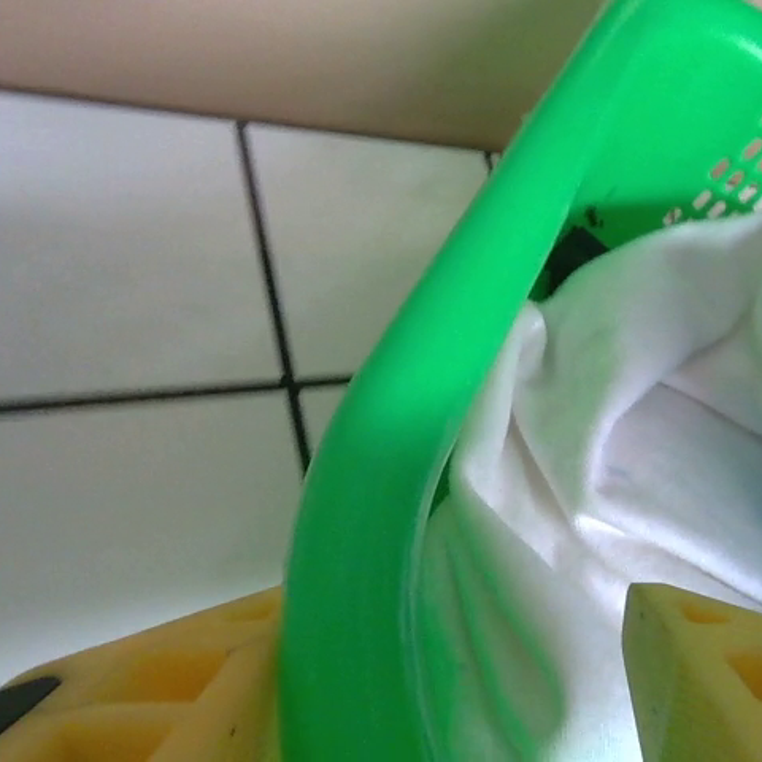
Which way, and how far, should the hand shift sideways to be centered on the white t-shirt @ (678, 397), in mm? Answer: Estimate: 60 mm right.
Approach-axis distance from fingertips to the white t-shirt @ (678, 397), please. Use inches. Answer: About 3.8 in.
